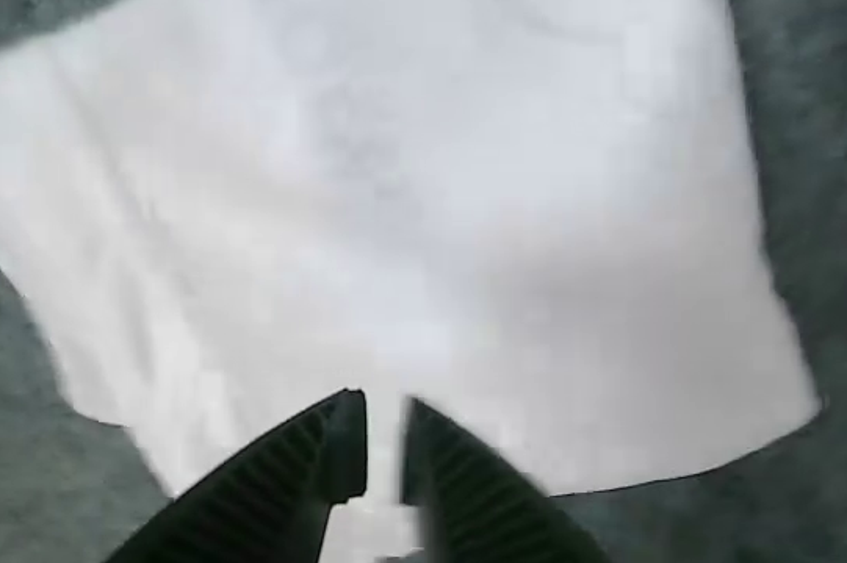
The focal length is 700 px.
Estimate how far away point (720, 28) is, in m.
0.17
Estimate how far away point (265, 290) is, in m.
0.18
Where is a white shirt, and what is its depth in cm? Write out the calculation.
Location: (368, 188)
Opposite edges: (22, 298), (750, 149)
Size in pixels = √((750 − 22)² + (298 − 149)²) = 743 px
True size ≈ 18.9 cm
Distance from the camera = focal length × true size / size in pixels = 700 × 18.9 / 743 = 17.8 cm
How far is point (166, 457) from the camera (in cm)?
19.8
